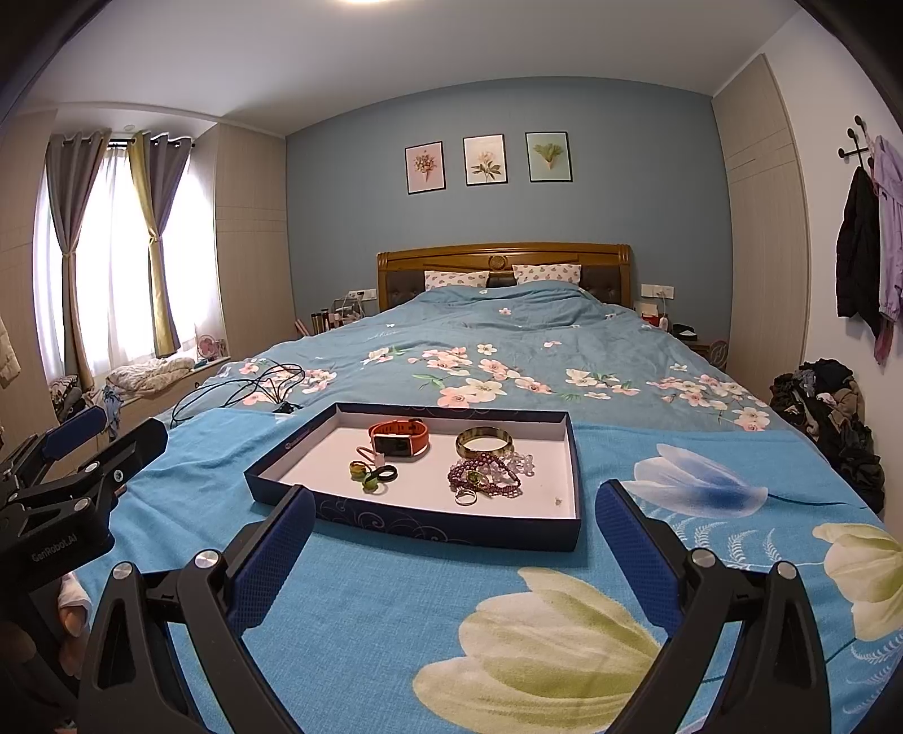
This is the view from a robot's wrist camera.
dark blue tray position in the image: (451,530)
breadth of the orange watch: 6 cm
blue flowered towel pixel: (508,632)
